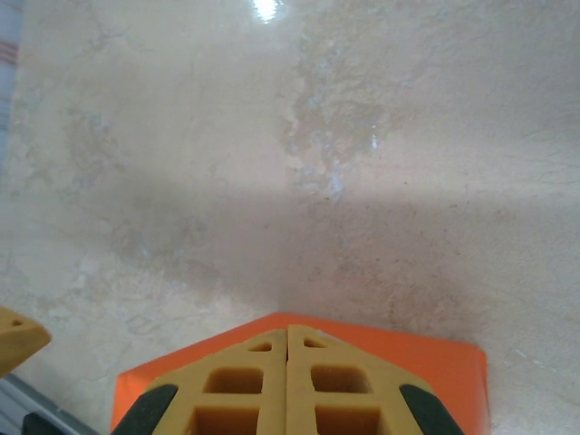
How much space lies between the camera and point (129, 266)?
38.7cm

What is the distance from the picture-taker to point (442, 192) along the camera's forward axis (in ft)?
0.792

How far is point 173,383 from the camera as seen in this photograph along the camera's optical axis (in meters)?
0.064

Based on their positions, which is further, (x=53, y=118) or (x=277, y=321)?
(x=53, y=118)

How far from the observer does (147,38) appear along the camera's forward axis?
15.56 inches

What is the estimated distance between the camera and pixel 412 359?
200mm

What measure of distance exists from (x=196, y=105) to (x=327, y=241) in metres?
0.193

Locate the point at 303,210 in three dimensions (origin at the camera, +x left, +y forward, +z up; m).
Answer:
(-0.012, 0.291, 0.004)

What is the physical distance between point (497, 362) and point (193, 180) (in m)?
0.287

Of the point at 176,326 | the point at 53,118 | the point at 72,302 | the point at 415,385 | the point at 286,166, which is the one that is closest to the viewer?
the point at 415,385

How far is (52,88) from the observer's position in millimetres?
484

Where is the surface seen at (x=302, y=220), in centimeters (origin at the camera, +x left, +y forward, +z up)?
(-1.2, 29.1, -0.4)

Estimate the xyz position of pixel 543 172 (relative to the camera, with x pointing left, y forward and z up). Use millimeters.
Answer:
(-155, 215, 26)

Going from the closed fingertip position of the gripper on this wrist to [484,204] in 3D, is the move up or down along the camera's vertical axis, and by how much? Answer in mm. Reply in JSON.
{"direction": "up", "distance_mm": 41}

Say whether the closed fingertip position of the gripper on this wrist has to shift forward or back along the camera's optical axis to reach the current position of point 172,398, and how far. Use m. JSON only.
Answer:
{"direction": "back", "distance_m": 0.034}

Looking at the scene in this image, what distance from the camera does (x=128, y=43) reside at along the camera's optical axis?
41.1 cm

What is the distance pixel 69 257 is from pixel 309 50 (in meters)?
0.376

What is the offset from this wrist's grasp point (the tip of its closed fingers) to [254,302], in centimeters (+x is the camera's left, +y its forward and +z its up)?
(3.0, 21.5, -4.1)

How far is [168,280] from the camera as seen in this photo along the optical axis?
358 millimetres

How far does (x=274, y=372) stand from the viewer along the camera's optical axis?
0.069 meters

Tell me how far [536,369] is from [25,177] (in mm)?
614

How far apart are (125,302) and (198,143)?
191mm

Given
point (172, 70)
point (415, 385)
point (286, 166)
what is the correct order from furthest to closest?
point (172, 70), point (286, 166), point (415, 385)

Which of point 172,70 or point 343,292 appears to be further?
point 172,70

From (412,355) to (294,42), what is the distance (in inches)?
10.19

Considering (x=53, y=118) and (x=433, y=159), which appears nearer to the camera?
(x=433, y=159)

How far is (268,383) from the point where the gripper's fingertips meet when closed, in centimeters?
2.9
